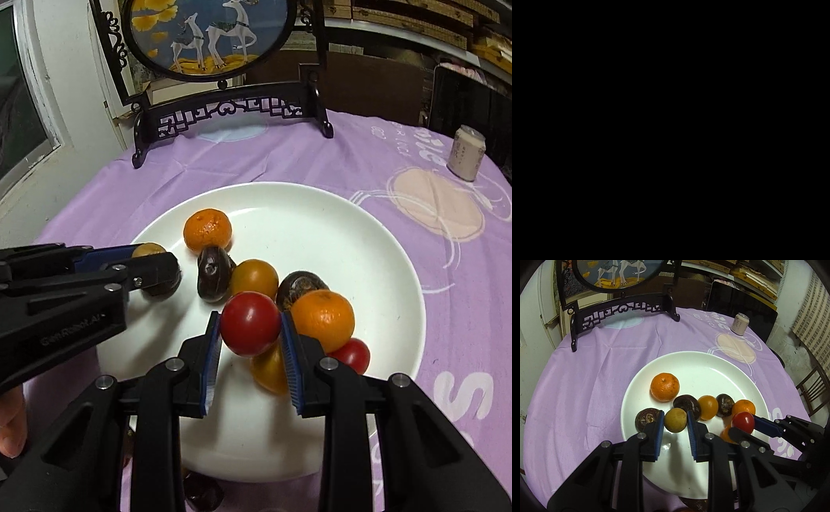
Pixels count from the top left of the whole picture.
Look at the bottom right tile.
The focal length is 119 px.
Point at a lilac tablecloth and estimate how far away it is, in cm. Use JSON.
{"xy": [597, 361], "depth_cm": 22.7}
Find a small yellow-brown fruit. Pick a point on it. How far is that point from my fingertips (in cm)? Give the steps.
Where the fingertips would meet: pixel (674, 414), depth ≈ 13.1 cm
Small yellow-brown fruit: pixel (675, 420), depth ≈ 10.9 cm
Forward = object depth - fingertip depth = 10.9 - 13.1 = -2.2 cm
Right of the fingertips ≈ 0.1 cm
Down from the fingertips ≈ 0.0 cm
Straight-line distance = √(forward² + right² + down²) = √((-2.2)² + 0.1² + 0.0²) = 2.2 cm
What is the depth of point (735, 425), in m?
0.12
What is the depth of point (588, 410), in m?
0.16
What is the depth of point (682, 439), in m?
0.16
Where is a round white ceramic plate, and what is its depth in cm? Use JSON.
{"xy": [714, 368], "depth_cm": 24.3}
